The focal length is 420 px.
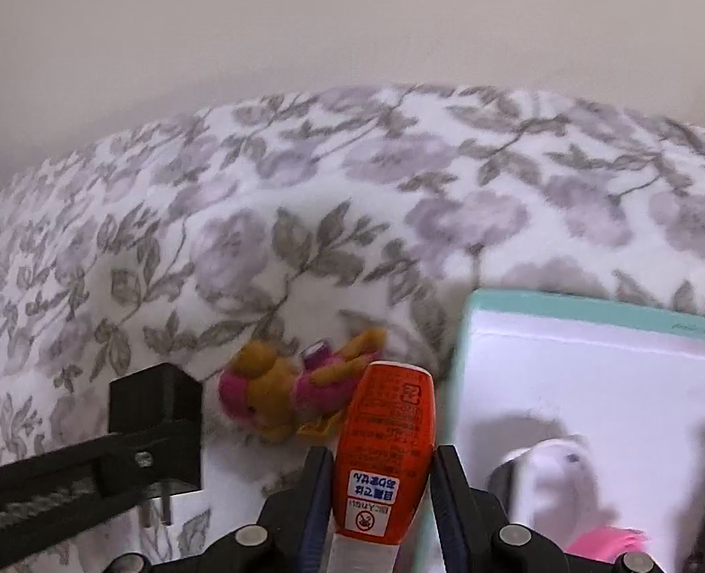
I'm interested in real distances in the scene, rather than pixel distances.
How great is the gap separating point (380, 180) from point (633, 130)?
209mm

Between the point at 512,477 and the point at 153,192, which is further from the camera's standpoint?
the point at 153,192

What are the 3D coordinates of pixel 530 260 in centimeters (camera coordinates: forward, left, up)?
(21.5, -9.8, 1.7)

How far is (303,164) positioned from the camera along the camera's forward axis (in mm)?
308

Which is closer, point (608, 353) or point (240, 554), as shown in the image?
point (240, 554)

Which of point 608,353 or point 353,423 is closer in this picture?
point 353,423

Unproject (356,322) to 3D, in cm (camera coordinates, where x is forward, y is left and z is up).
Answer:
(22.0, -0.2, -1.9)

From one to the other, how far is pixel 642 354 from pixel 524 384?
0.216 ft

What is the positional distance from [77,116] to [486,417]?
67.6cm

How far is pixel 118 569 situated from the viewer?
58mm

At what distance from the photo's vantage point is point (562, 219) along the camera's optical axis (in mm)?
225

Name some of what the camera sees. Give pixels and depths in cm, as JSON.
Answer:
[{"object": "orange bottle", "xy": [380, 468], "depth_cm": 10.5}, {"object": "pink toy dog", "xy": [289, 390], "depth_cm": 17.7}, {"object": "teal-rimmed box", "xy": [640, 323], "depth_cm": 15.9}]

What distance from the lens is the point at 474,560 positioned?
0.065 meters

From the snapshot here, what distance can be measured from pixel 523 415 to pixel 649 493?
0.073 m

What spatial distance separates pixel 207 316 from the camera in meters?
0.250

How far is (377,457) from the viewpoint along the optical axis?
10.6 cm

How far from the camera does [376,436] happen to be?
4.32 inches

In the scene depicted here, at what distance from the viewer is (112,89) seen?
45.0 centimetres
